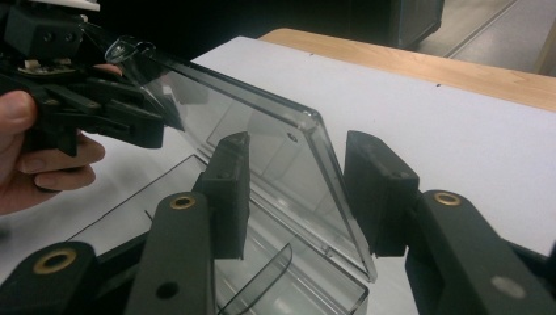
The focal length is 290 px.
- please estimate depth for pixel (325, 99)
Options: 356 millimeters | 700 millimeters | 2707 millimeters | 1377 millimeters
- 356 millimeters
- please estimate depth for pixel (232, 61)
Options: 491 millimeters | 712 millimeters | 1031 millimeters
- 491 millimeters
- please estimate depth for pixel (496, 21)
Options: 3787 millimeters | 838 millimeters | 394 millimeters | 1782 millimeters
- 1782 millimeters
- please estimate depth for pixel (401, 285)
Options: 99 millimeters | 185 millimeters | 343 millimeters
- 185 millimeters
- please estimate depth for pixel (62, 30)
Options: 204 millimeters | 373 millimeters | 684 millimeters | 1254 millimeters
- 204 millimeters
- please estimate depth for pixel (89, 219)
Options: 284 millimeters | 132 millimeters
- 284 millimeters
- Depth to pixel (530, 192), please.
Options: 21 millimeters | 46 millimeters | 214 millimeters | 99 millimeters
- 214 millimeters
